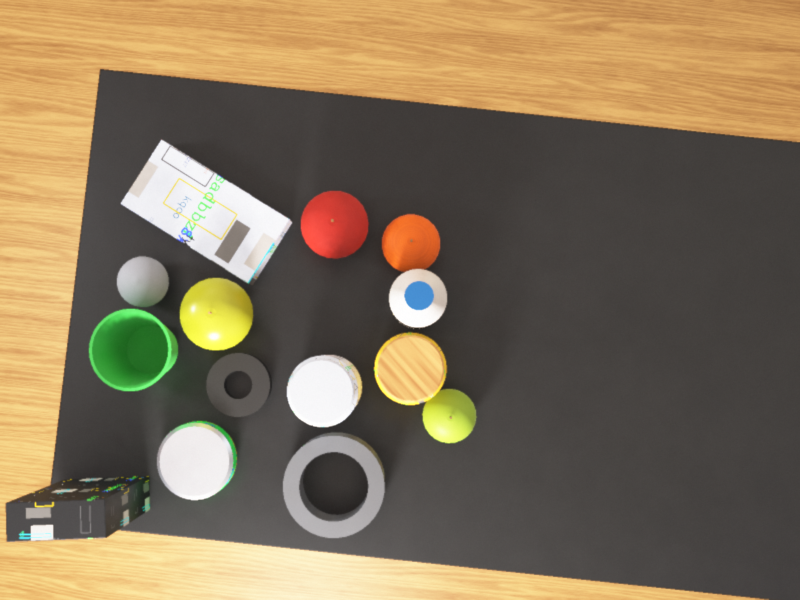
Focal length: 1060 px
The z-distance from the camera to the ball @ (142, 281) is one hundred seventeen centimetres.
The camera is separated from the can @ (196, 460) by one hundred eighteen centimetres.
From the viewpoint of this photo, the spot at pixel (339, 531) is one hundred sixteen centimetres away.
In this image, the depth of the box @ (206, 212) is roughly one hundred nineteen centimetres.
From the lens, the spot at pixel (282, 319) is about one hundred twenty-two centimetres away.
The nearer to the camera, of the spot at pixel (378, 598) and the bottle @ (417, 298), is the bottle @ (417, 298).
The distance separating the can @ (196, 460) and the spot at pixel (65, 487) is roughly fourteen centimetres.
